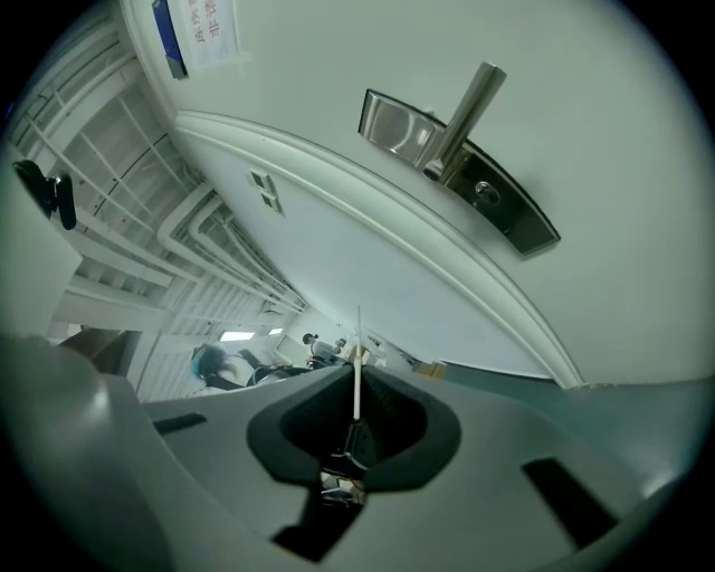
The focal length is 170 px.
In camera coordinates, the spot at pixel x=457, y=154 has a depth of 16.1 centimeters.
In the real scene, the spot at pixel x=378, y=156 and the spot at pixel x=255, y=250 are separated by 238.7 centimeters, point to point.
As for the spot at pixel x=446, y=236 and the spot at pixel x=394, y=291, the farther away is the spot at pixel x=394, y=291.
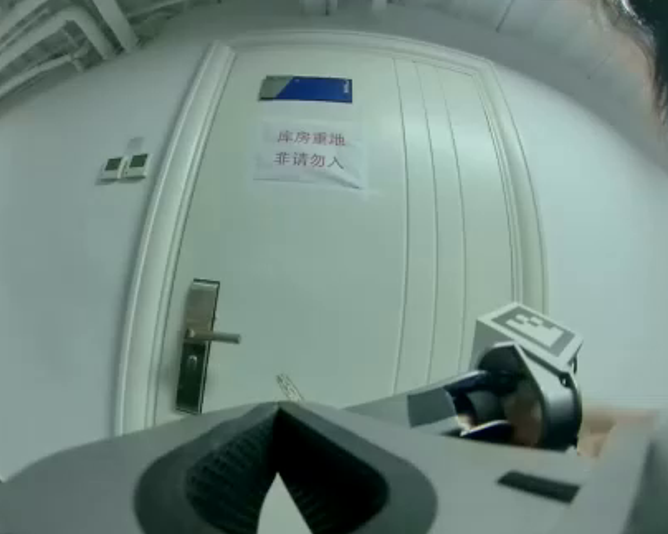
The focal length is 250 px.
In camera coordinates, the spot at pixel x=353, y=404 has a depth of 53.5 centimeters.
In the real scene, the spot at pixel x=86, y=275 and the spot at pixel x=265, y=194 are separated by 60.2 centimeters, point to point.
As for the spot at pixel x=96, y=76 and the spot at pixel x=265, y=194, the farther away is the spot at pixel x=96, y=76.
